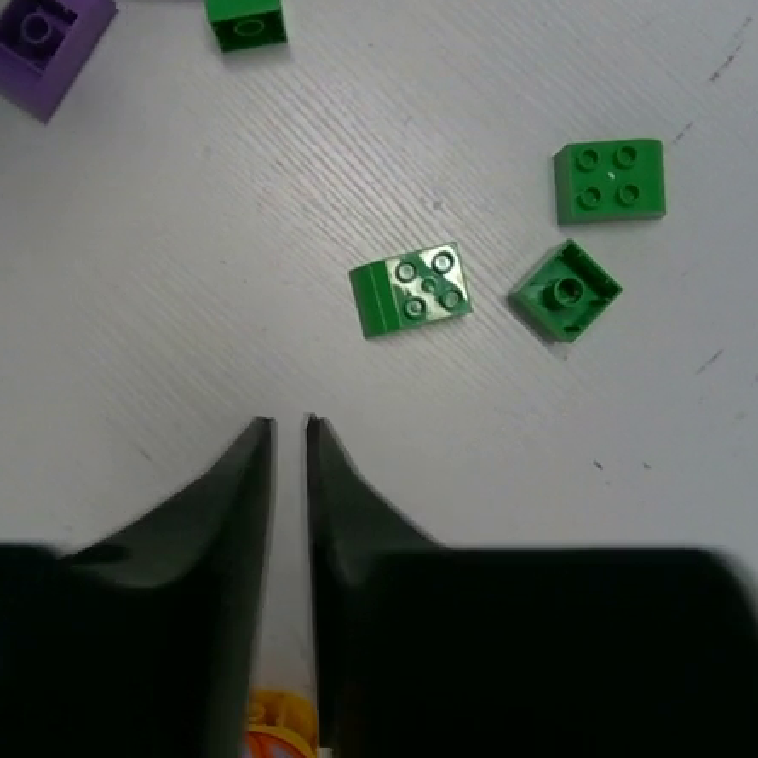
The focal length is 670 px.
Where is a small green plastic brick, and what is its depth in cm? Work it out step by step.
Pixel: (406, 290)
Edges: (356, 304), (463, 277)
Size in pixels = √((463 - 356)² + (304 - 277)²) = 110 px
True size ≈ 4.9 cm
Depth = focal length × true size / size in pixels = 670 × 4.9 / 110 = 29.8 cm
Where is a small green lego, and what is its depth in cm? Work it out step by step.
Pixel: (568, 290)
Edges: (538, 267), (591, 320)
Size in pixels = √((591 - 538)² + (320 - 267)²) = 75 px
True size ≈ 3.3 cm
Depth = focal length × true size / size in pixels = 670 × 3.3 / 75 = 29.5 cm
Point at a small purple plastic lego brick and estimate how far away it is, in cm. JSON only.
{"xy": [57, 16], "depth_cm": 29.7}
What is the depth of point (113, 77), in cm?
31.0
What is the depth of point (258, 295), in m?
0.310
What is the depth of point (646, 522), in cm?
30.5
